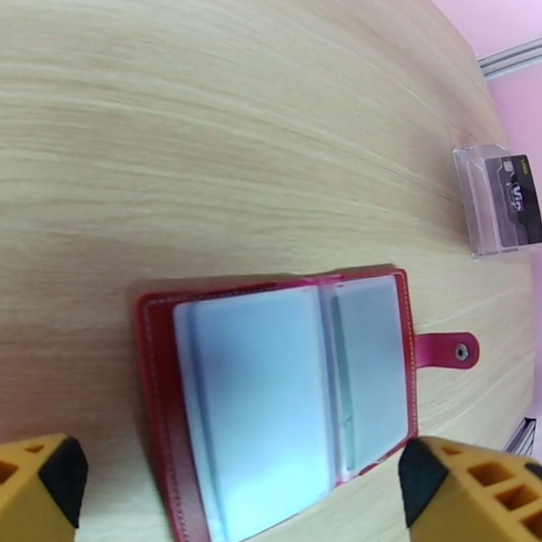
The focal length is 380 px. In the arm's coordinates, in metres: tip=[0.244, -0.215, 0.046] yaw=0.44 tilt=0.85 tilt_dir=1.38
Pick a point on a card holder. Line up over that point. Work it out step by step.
Card holder: at (281, 384)
Going straight down, the gripper lands at: (187, 437)
Offset right in the picture: about 0.039 m
Offset up in the picture: about 0.016 m
Picture right, in the arm's axes = (cos(yaw), sin(yaw)) = (cos(0.44), sin(0.44)) = (0.905, 0.426)
Picture up, in the arm's axes = (-sin(yaw), cos(yaw)) = (-0.426, 0.905)
Move = offset right * picture right + offset up * picture up = 0.039 * (0.905, 0.426) + 0.016 * (-0.426, 0.905) = (0.028, 0.031) m
Target = tip + move = (0.244, -0.215) + (0.028, 0.031) = (0.272, -0.184) m
Distance to move = sqrt(0.028^2 + 0.031^2) = 0.042 m
Already lined up (within 0.02 m)? 0.042 >= 0.02, so no
